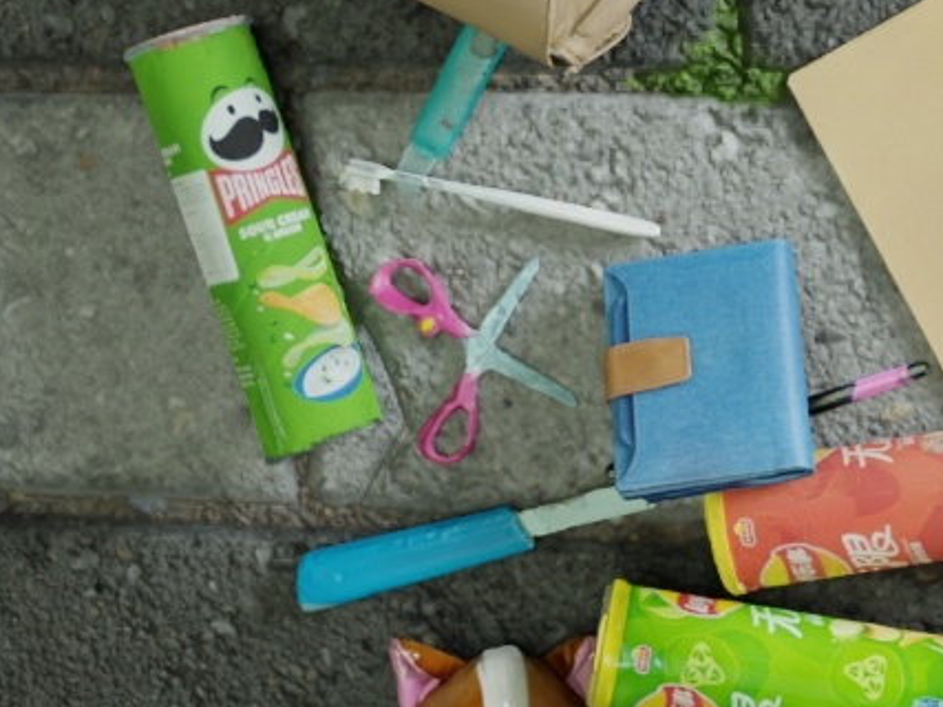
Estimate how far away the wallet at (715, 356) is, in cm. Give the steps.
Edge pixels: (710, 248), (710, 493)
True size parallel to the image plane ≈ 12.9 cm
Apparent size = 493 - 248 = 245 px
Focal length ≈ 2030 px
Depth = focal length · true size / apparent size = 2030 · 12.9 / 245 = 106.9 cm
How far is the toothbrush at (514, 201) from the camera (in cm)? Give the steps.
Edge pixels: (337, 173), (659, 237)
True size parallel to the image plane ≈ 17.9 cm
Apparent size = √((659 - 337)² + (237 - 173)²) = 328 px
Depth = focal length · true size / apparent size = 2030 · 17.9 / 328 = 110.8 cm
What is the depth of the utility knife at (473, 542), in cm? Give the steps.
Edge pixels: (295, 589), (651, 502)
True size parallel to the image plane ≈ 20.6 cm
Apparent size = √((651 - 295)² + (589 - 502)²) = 366 px
Depth = focal length · true size / apparent size = 2030 · 20.6 / 366 = 114.3 cm
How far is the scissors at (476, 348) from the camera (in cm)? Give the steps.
Edge pixels: (394, 258), (458, 462)
True size parallel to the image plane ≈ 11.9 cm
Apparent size = √((458 - 394)² + (462 - 258)²) = 214 px
Depth = focal length · true size / apparent size = 2030 · 11.9 / 214 = 112.9 cm
